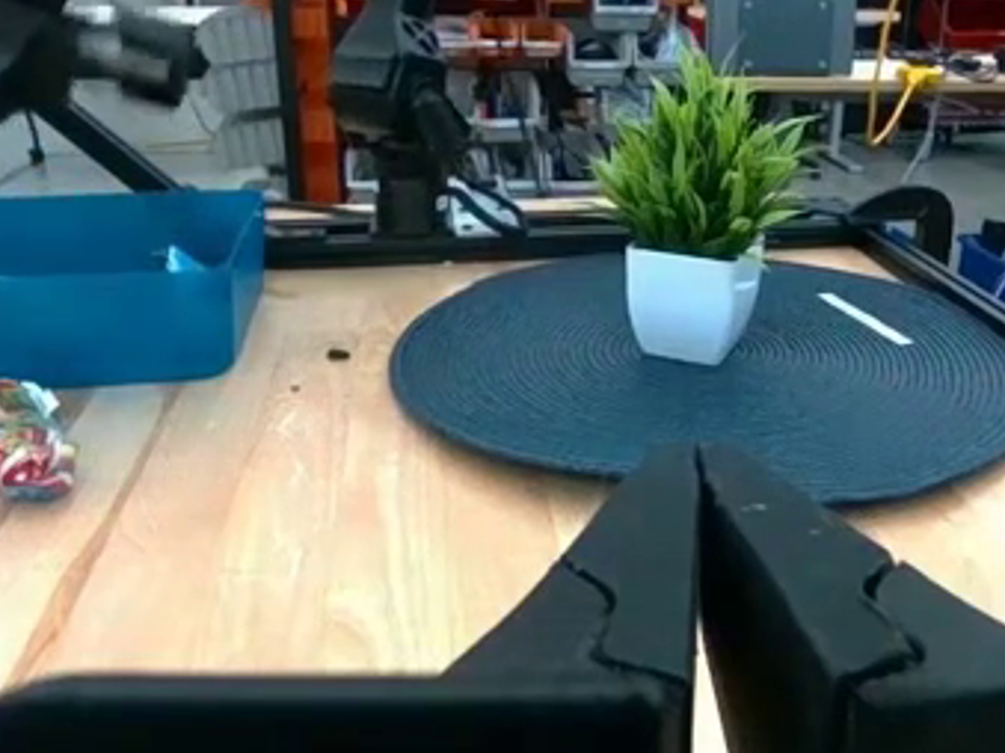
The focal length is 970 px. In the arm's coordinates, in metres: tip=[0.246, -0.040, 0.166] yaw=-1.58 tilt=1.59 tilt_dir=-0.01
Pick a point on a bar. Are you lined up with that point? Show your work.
Bar: at (13, 434)
Going straight down, the gripper lands: below the image
Gap right in the image ≈ -0.286 m
Gap up in the image ≈ 0.309 m
Image right, in the arm's axes = (cos(yaw), sin(yaw)) = (cos(-1.58), sin(-1.58)) = (-0.009, -1.000)
Image up, in the arm's axes = (-sin(yaw), cos(yaw)) = (1.000, -0.009)
Move = gap right · image right + gap up · image up = -0.286 · (-0.009, -1.000) + 0.309 · (1.000, -0.009) = (0.312, 0.283) m
New position = tip + move = (0.246, -0.040) + (0.312, 0.283) = (0.558, 0.243) m
Length of the move = √(0.312² + 0.283²) = 0.421 m
Lined up (within 0.02 m)? 0.421 ≥ 0.02, so no
